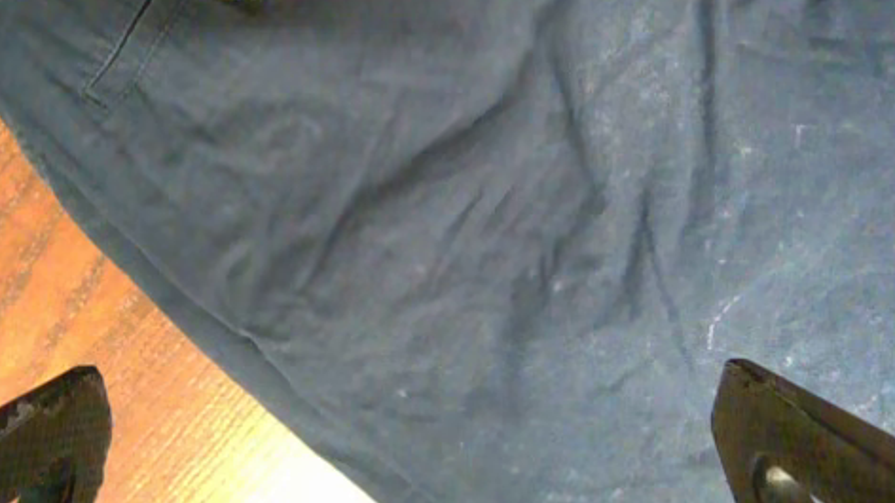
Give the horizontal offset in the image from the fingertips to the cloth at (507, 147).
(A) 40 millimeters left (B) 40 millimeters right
B
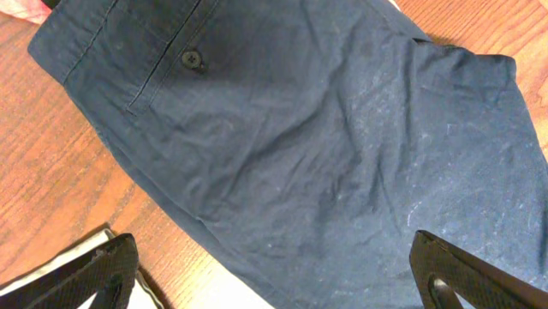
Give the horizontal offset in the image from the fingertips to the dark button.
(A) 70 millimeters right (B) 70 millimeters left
B
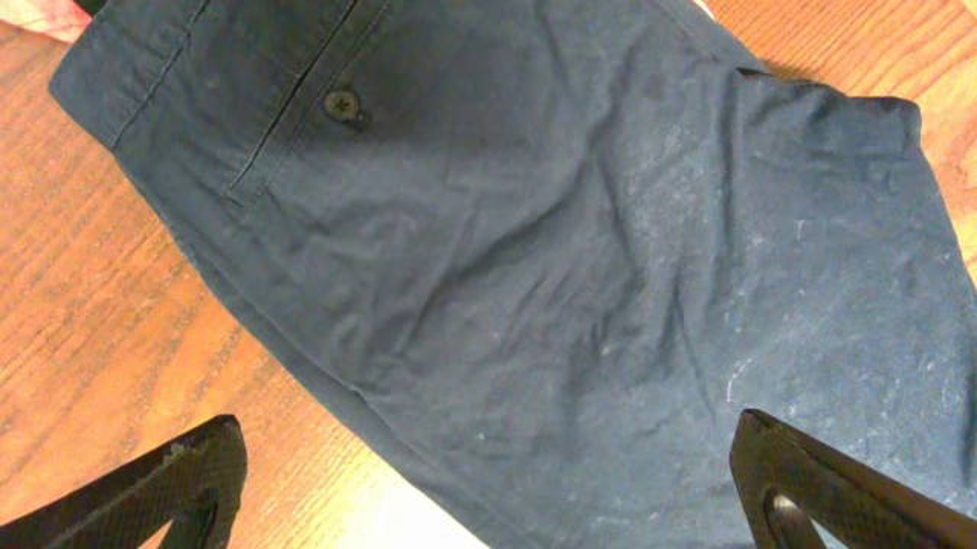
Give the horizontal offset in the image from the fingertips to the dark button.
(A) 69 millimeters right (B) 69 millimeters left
B
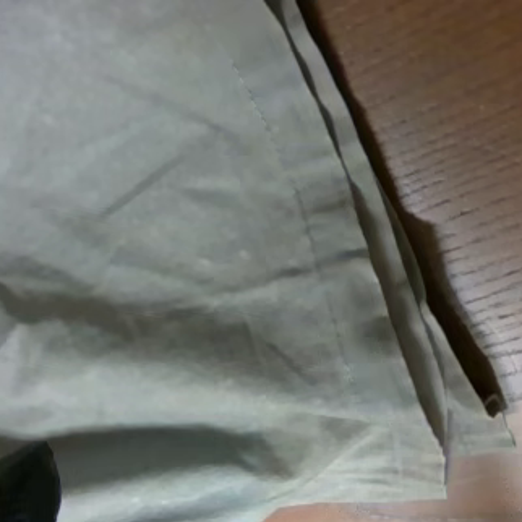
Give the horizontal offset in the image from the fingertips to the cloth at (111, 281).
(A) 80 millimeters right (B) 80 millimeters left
B
